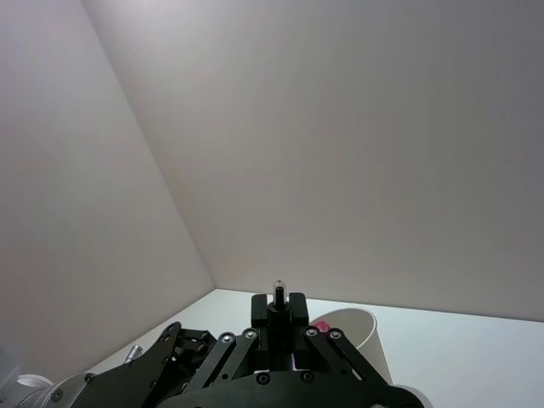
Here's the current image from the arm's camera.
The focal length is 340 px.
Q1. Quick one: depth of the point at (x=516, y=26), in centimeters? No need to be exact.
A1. Approx. 30 cm.

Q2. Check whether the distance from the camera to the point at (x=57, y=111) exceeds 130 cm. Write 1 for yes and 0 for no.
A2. 0

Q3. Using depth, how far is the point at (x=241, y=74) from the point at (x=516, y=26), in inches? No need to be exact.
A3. Approx. 16 in.

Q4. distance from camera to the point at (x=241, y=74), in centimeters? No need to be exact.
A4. Approx. 58 cm.

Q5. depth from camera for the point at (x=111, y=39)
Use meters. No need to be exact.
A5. Approx. 0.89 m.

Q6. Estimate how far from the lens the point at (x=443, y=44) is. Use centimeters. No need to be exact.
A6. Approx. 34 cm.

